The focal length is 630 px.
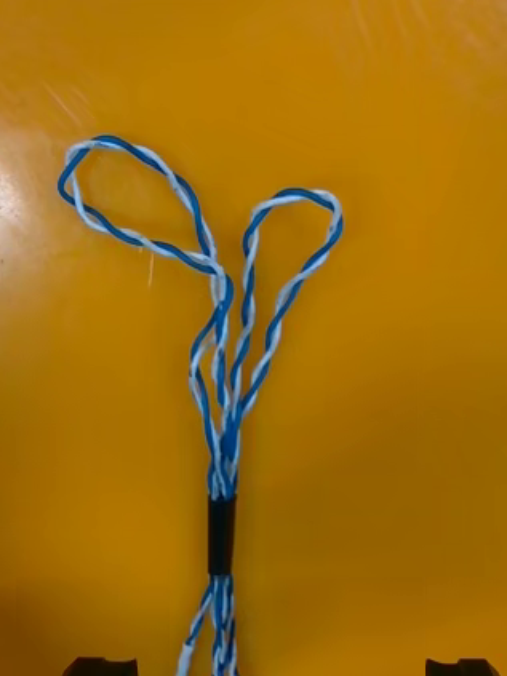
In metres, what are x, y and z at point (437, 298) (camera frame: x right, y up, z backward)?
(0.036, 0.008, -0.122)

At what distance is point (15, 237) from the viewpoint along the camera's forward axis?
11.9 centimetres

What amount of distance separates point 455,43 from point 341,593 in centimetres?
11.5

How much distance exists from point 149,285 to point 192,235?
13 millimetres

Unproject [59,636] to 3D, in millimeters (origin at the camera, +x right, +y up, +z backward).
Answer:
(-45, -70, -146)

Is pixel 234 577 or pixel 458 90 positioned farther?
pixel 234 577

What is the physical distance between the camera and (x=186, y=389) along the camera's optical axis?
12.8 centimetres

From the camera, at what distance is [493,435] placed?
130 mm

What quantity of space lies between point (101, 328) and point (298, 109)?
0.055m

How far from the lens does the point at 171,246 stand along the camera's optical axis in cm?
11.4

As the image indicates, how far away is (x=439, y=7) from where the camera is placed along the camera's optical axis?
10.7 centimetres

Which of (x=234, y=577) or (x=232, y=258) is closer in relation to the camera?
(x=232, y=258)

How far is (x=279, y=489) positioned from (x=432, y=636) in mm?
55

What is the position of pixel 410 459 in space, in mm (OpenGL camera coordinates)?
(33, -26, -132)

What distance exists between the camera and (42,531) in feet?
0.453

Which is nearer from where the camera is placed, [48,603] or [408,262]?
[408,262]

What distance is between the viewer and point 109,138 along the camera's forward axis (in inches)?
4.39

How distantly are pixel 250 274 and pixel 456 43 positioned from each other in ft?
0.175

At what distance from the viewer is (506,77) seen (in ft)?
0.361

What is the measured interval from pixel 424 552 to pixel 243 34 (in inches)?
4.38

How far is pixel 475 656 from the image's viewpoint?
147 mm
